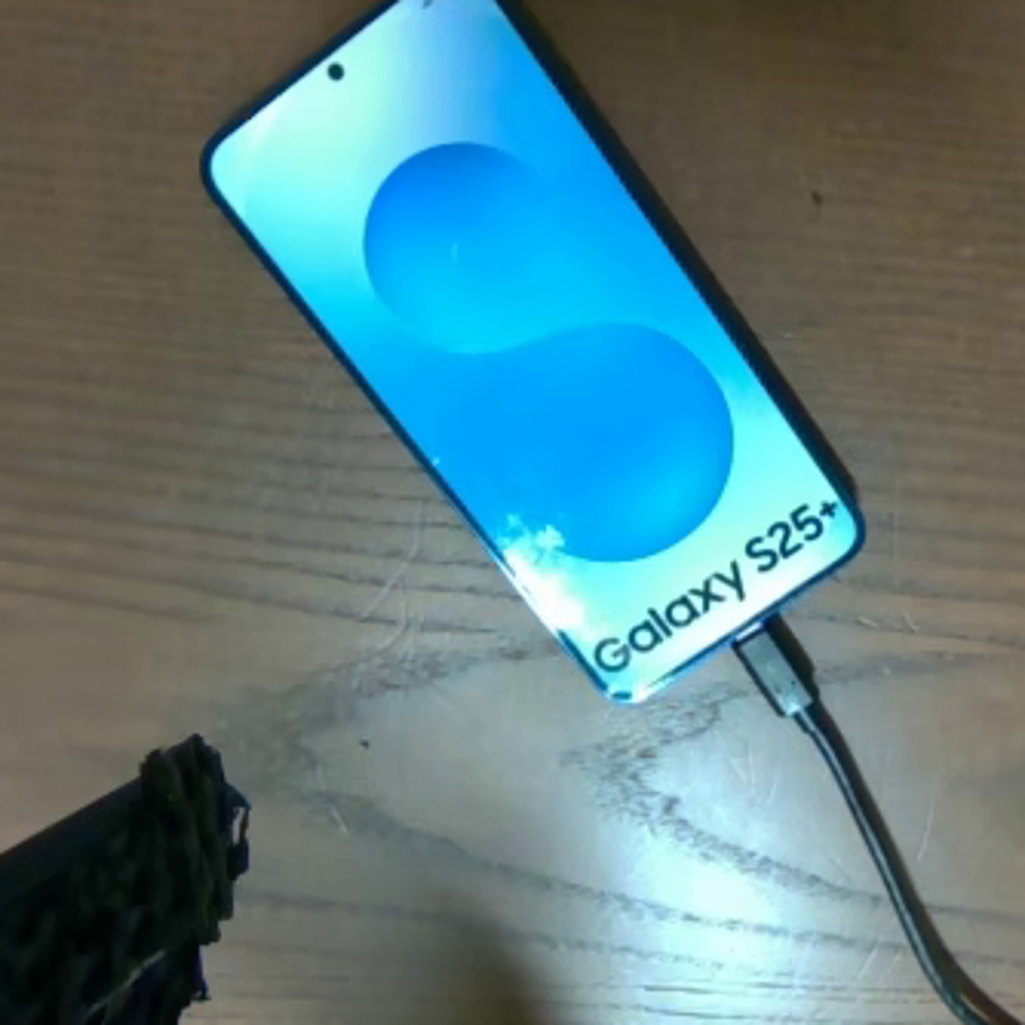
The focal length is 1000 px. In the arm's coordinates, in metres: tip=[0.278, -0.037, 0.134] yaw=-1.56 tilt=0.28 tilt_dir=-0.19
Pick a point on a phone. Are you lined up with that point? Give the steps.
Phone: at (431, 188)
Spot straight below the gripper: (614, 513)
Error right in the image ≈ -0.039 m
Error up in the image ≈ 0.071 m
Image right, in the arm's axes = (cos(yaw), sin(yaw)) = (cos(-1.56), sin(-1.56)) = (0.011, -1.000)
Image up, in the arm's axes = (-sin(yaw), cos(yaw)) = (1.000, 0.011)
Move = error right × image right + error up × image up = -0.039 × (0.011, -1.000) + 0.071 × (1.000, 0.011) = (0.071, 0.040) m
Goal = tip + move = (0.278, -0.037) + (0.071, 0.040) = (0.349, 0.003) m
Distance to move = √(0.071² + 0.040²) = 0.081 m
Lined up (within 0.02 m)? 0.081 ≥ 0.02, so no
